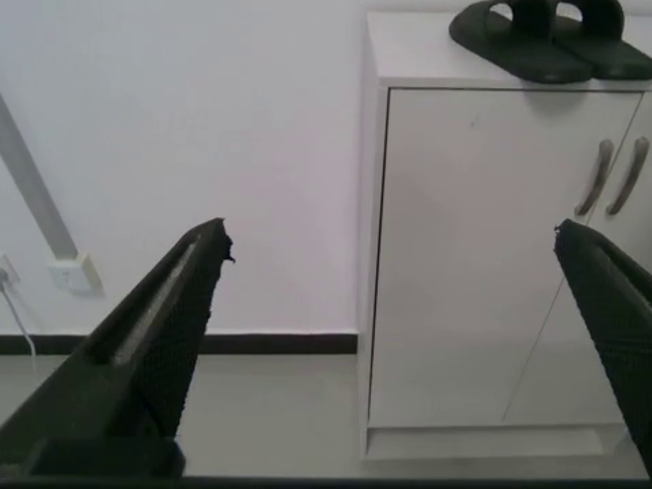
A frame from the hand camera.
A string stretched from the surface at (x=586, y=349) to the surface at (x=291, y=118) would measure 53.8 cm.
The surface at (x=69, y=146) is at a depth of 69.0 cm.
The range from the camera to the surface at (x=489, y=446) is 83.1 cm.
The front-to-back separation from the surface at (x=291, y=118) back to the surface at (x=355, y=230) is 10.7 cm.
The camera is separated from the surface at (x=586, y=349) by 59.6 cm.
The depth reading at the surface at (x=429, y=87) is 36.6 cm.
